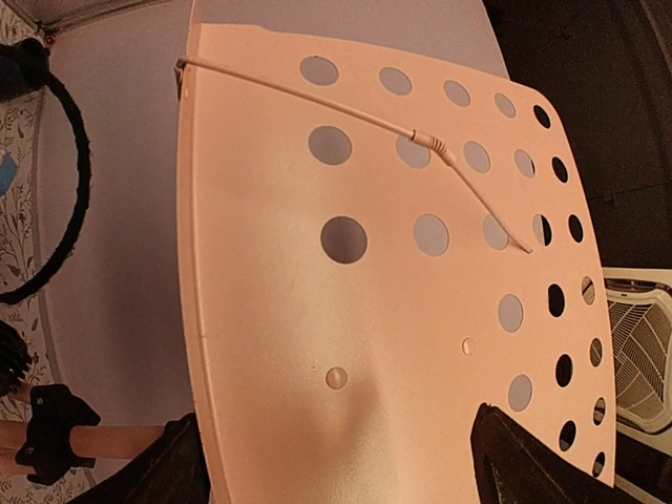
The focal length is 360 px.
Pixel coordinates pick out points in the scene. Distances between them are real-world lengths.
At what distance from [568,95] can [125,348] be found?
2562 millimetres

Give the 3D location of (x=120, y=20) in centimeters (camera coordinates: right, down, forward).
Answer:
(-44.1, -46.5, 52.9)

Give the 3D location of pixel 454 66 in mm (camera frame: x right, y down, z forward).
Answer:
(73, -115, 196)

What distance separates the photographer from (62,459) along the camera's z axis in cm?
13.4

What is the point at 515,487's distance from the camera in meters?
0.07

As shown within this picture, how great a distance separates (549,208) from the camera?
0.19 m

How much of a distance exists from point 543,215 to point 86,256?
0.65 m

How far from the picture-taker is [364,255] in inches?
5.49

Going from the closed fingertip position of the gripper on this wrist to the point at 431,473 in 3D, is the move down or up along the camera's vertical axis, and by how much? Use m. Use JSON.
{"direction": "down", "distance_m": 0.042}

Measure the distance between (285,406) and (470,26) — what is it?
0.80 m

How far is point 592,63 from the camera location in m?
1.68

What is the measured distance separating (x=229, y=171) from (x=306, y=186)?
30 mm

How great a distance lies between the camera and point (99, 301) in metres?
0.52

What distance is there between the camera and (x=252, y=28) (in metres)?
0.15

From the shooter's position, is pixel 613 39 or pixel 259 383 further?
pixel 613 39

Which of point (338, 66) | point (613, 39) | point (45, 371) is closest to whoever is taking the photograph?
point (338, 66)

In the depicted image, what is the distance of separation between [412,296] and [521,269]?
0.238 feet

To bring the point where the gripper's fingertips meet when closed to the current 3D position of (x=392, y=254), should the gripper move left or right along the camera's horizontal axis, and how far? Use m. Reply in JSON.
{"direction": "right", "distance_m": 0.021}

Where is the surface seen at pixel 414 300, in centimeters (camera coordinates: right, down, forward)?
(3.1, 2.1, 14.3)

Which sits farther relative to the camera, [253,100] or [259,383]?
[253,100]

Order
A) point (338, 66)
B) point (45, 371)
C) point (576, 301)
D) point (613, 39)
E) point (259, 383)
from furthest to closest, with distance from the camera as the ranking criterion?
point (613, 39)
point (45, 371)
point (576, 301)
point (338, 66)
point (259, 383)

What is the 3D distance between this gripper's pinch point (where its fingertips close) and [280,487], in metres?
0.04

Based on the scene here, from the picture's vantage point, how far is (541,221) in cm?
18.8

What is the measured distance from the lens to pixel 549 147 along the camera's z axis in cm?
21.3

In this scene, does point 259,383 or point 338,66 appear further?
point 338,66

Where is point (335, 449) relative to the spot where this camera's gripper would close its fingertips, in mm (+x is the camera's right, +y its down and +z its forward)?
(-2, 21, 24)

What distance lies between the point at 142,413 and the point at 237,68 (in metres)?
0.62
